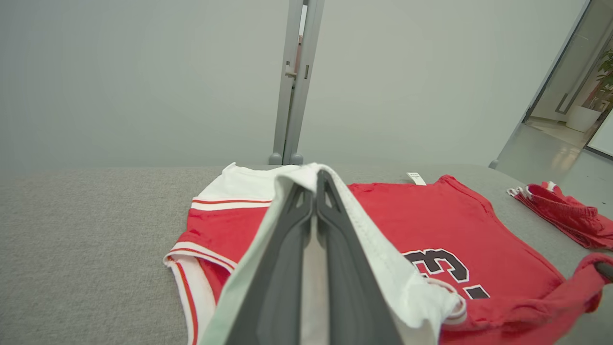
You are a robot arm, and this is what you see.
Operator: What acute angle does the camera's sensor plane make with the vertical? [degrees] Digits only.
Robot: 29
